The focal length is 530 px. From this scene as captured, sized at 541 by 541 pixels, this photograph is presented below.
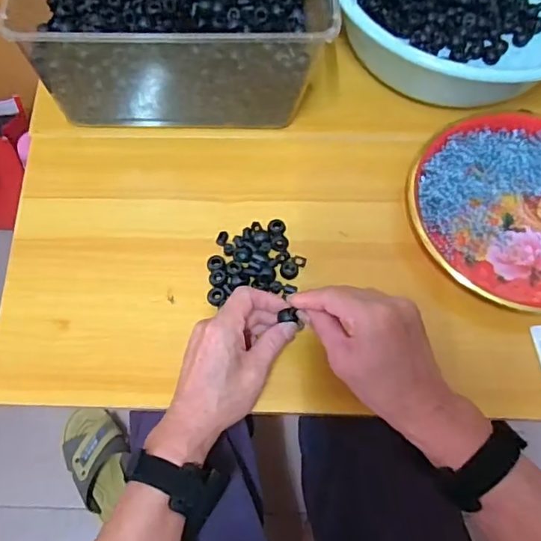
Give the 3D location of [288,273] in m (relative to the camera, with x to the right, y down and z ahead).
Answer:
(0.014, 0.003, 0.521)

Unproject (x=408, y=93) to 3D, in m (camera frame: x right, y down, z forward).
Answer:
(0.150, -0.198, 0.632)

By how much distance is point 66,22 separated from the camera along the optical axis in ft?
1.729

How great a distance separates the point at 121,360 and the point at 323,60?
40.5 centimetres

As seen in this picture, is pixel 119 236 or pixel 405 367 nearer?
pixel 405 367

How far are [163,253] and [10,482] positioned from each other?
2.106 feet

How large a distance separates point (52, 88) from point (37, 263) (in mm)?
181

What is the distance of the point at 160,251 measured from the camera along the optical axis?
521 millimetres

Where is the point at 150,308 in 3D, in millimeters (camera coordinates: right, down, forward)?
(-119, 37, 503)

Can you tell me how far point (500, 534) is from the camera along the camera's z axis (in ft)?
1.245

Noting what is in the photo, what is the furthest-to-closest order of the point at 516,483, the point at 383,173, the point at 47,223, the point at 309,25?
the point at 383,173 > the point at 309,25 > the point at 47,223 > the point at 516,483

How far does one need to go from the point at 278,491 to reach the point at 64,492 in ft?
1.232

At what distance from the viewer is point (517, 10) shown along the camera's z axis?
665 millimetres

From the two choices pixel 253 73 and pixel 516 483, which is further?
pixel 253 73

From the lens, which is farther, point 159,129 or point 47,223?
point 159,129

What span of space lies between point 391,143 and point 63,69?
1.184 ft

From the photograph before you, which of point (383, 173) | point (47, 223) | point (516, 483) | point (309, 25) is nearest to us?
point (516, 483)

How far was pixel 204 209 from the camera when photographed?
1.774ft

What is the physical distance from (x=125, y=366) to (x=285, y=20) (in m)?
0.395

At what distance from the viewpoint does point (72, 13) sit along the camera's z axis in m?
0.533

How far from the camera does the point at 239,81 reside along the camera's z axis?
1.766ft

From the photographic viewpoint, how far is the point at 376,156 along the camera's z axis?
629mm

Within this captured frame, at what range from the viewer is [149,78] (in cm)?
54.1
